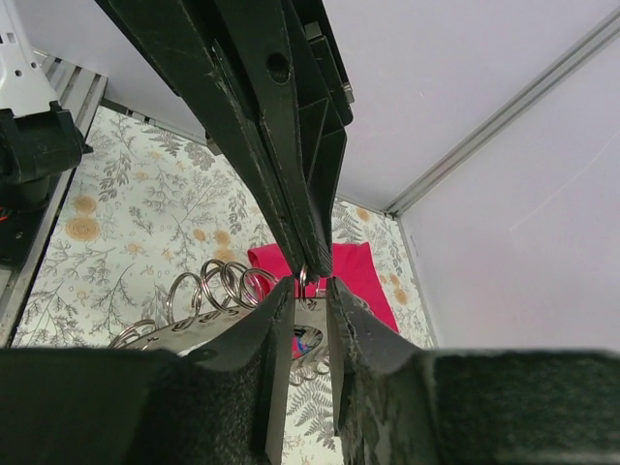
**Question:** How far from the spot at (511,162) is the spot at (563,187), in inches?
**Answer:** 5.1 in

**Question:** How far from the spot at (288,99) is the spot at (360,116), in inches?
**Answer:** 27.6 in

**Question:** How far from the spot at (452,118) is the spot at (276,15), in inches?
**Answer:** 31.1 in

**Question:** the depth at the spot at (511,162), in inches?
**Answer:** 31.1 in

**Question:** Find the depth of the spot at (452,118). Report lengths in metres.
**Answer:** 0.822 m

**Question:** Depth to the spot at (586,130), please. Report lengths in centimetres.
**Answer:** 67.9 cm

